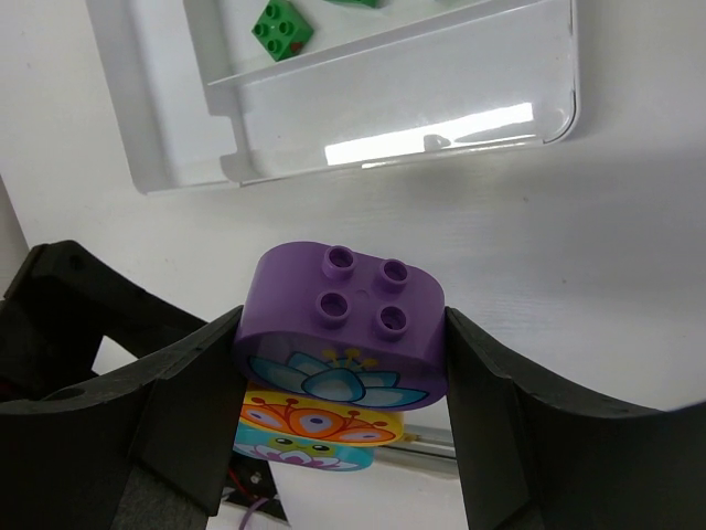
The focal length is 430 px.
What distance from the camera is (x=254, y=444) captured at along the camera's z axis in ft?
0.573

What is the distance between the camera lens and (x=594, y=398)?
0.248 feet

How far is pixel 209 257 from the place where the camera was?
0.449 metres

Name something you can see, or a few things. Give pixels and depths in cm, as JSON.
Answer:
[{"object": "white tray", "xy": [166, 112], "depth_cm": 41.4}]

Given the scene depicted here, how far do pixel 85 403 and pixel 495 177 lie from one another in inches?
10.98

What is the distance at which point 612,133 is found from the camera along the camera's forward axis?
10.17 inches

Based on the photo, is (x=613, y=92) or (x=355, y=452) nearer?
(x=355, y=452)

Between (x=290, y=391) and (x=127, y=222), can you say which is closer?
(x=290, y=391)

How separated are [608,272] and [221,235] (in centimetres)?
34.0

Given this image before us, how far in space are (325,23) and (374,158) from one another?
0.103 metres

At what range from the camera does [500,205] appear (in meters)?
0.301

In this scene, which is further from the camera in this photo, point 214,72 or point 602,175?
point 214,72

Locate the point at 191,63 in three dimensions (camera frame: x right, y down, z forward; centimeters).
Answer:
(-15.3, -17.7, 38.3)

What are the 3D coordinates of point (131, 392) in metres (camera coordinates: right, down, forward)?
(-0.039, 0.022, 0.073)

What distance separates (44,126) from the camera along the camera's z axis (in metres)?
0.512

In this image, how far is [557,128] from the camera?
26.9 cm

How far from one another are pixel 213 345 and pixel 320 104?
0.271m

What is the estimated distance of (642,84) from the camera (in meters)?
0.245
